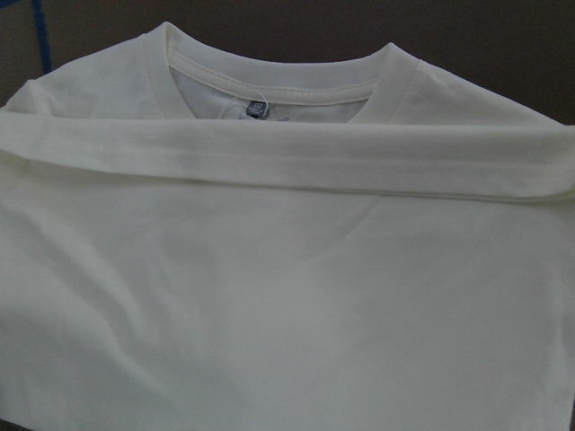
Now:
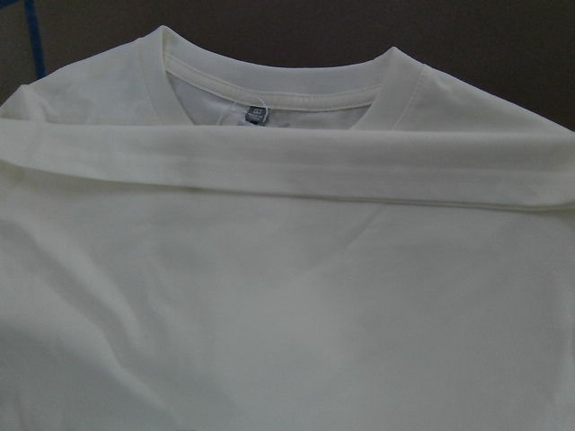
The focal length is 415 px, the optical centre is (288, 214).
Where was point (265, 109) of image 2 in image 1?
[265, 104]
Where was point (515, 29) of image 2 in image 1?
[508, 25]
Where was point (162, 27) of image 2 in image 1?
[165, 23]
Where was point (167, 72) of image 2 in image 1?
[170, 67]
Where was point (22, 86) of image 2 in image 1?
[29, 81]
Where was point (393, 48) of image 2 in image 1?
[390, 44]
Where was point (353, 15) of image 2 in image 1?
[351, 12]
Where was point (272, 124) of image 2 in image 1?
[272, 118]
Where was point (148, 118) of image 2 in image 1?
[152, 113]
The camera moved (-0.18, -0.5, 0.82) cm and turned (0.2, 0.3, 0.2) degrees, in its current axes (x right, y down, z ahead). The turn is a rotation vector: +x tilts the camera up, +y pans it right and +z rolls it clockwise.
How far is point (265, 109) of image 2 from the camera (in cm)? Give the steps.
Same point in image 1: (265, 104)
Lens distortion: small
Corrected for the turn = (265, 104) rotated by (-0.2, -0.3, -0.2) degrees = (262, 106)
Shift in x = 262 - 265 = -3 px, too small to triangulate
Estimated depth ≈ 28.5 cm
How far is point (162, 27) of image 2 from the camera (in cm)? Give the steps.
Same point in image 1: (165, 23)
Lens distortion: small
Corrected for the turn = (165, 23) rotated by (-0.2, -0.3, -0.2) degrees = (162, 25)
Shift in y = 25 - 27 = -2 px, too small to triangulate
Estimated depth ≈ 30.0 cm
